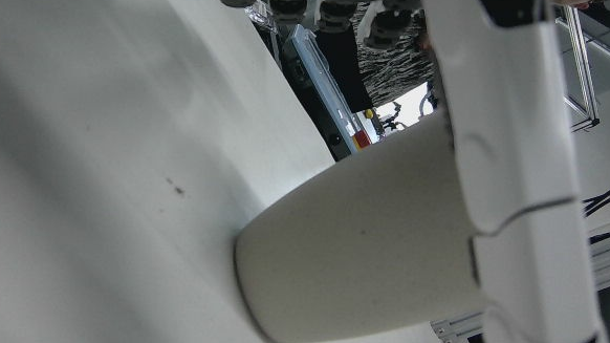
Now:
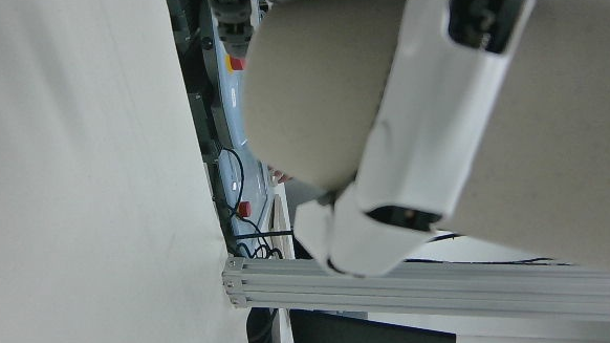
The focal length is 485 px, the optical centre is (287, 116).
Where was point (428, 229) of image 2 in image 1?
on the gripper
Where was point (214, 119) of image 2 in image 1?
hidden
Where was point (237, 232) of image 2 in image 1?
hidden
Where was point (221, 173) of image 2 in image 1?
hidden
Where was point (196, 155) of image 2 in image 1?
hidden
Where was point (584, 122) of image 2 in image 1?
out of view
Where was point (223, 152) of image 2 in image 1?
hidden
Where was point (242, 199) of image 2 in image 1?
hidden
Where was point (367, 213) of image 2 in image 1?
on the gripper
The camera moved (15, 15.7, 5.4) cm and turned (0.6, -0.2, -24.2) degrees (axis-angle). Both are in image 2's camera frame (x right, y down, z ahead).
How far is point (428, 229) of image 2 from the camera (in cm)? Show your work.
Same point in image 1: it moves with the camera, so can't triangulate
Depth by eye ≈ 8.8 cm
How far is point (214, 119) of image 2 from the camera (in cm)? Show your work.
Same point in image 1: hidden, so can't triangulate
Depth by eye ≈ 65.2 cm
